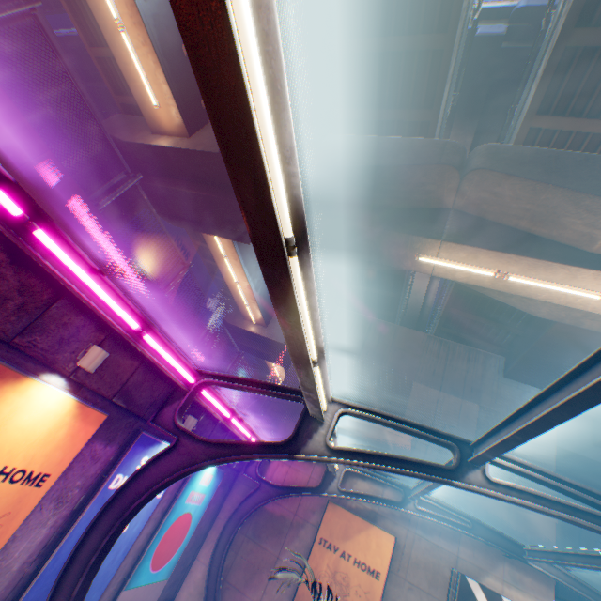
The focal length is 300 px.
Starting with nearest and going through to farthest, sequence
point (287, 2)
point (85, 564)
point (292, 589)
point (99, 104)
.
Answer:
point (85, 564) < point (287, 2) < point (292, 589) < point (99, 104)

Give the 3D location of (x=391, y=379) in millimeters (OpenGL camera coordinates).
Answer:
(4641, -4064, -15391)

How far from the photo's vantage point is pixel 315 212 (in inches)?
406

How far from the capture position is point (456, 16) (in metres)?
7.27

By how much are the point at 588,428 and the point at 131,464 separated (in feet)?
70.8

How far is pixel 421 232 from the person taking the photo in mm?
9055

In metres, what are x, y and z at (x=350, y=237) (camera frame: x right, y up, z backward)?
(1.70, 2.15, -10.19)

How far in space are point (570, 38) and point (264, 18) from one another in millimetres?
9230

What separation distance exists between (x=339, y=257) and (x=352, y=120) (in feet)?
15.8

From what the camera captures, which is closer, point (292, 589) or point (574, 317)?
point (574, 317)

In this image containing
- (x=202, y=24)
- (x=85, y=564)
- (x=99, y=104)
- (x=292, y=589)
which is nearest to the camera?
(x=202, y=24)

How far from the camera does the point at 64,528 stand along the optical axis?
615 cm

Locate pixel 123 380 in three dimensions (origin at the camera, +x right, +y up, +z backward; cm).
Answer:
(-378, -171, -641)

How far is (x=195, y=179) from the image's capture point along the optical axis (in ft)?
40.7

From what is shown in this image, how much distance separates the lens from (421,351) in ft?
52.9

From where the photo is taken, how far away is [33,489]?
5199mm

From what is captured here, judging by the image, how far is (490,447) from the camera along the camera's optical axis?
4.48 m

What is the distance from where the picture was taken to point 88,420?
228 inches

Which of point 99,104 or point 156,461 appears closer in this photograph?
point 156,461

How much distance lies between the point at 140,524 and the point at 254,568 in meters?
6.14

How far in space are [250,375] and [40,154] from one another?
1334 inches

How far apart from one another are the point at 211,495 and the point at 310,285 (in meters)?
11.7
